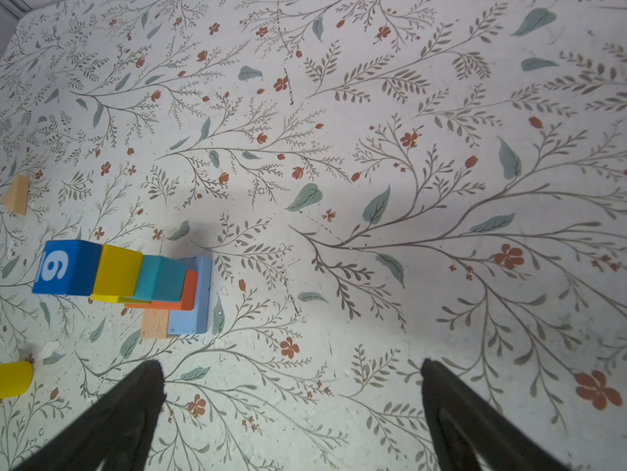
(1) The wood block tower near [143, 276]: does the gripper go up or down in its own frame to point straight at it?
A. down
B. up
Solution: A
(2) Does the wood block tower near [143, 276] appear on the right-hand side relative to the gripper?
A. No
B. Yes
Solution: A
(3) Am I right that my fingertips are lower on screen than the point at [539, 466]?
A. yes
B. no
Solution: B
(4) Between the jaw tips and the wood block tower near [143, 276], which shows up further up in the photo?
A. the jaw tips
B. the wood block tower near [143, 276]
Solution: B
